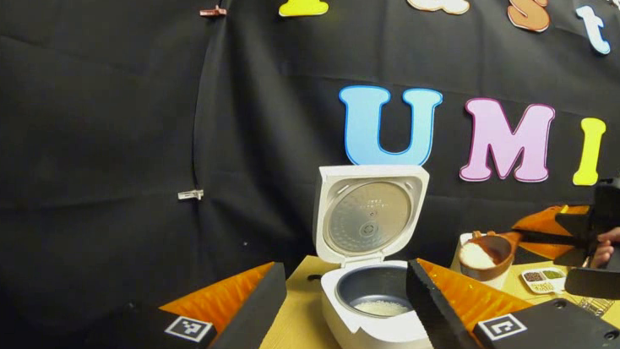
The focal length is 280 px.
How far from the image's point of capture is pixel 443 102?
29.58 inches

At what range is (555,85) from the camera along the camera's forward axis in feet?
2.015

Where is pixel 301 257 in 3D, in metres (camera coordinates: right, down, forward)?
(-0.035, 0.351, 0.965)

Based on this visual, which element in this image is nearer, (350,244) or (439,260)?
(350,244)

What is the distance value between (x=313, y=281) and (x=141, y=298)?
22.31 inches

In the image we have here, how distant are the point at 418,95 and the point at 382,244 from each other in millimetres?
533

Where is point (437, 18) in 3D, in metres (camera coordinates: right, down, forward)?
(0.426, -0.594, 0.692)

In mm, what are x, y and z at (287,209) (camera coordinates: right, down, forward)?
(-79, 142, 937)

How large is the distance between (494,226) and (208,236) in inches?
41.17

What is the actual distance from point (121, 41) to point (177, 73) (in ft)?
0.844

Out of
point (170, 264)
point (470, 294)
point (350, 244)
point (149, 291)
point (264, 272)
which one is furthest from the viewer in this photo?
point (170, 264)

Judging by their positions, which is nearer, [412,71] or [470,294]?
[470,294]

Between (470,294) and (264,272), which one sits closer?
(470,294)

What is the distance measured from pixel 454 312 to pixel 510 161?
0.888 metres

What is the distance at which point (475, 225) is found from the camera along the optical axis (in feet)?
2.611

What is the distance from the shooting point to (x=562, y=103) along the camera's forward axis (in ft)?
2.027

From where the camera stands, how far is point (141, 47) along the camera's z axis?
0.585 m

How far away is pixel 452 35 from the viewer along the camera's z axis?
69.4cm

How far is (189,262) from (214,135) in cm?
54.2

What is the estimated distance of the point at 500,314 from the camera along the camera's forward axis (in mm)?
72

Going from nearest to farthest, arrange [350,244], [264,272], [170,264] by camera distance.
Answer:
[264,272] → [350,244] → [170,264]

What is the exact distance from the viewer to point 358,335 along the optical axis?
335 millimetres

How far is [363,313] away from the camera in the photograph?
0.404 meters
